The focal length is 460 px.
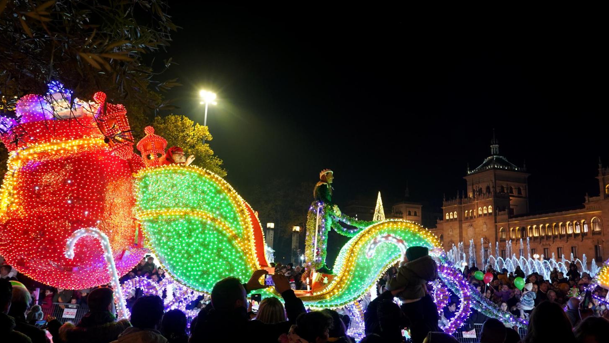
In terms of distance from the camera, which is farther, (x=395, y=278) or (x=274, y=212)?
(x=274, y=212)

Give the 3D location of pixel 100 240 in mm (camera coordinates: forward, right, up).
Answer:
(6102, -2624, -887)

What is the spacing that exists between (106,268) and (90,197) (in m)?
1.04

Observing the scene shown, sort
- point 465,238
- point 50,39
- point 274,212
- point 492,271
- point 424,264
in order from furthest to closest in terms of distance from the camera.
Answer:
point 465,238 → point 274,212 → point 492,271 → point 424,264 → point 50,39

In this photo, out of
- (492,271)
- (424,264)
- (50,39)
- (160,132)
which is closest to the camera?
(50,39)

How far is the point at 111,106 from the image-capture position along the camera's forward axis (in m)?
5.86

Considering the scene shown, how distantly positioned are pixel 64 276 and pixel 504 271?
1199cm

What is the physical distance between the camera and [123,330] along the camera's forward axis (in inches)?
133

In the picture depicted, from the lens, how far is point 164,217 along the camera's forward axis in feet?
21.3

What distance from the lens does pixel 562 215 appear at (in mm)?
57718

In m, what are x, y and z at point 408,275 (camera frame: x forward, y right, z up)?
(4.33, 0.97, -0.97)

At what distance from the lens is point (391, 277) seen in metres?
4.69

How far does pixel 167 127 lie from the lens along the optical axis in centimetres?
2109

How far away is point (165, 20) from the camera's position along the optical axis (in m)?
4.10

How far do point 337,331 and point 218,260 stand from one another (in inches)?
120

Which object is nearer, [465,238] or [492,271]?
[492,271]

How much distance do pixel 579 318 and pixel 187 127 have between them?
18.7 m

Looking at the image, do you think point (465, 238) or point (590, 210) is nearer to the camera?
point (590, 210)

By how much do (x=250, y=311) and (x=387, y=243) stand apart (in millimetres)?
2237

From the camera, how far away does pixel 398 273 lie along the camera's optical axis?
14.4ft

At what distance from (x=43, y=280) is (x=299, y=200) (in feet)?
102

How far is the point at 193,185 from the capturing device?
21.6 ft

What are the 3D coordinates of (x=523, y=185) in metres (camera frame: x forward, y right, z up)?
(78.00, 37.44, -2.47)
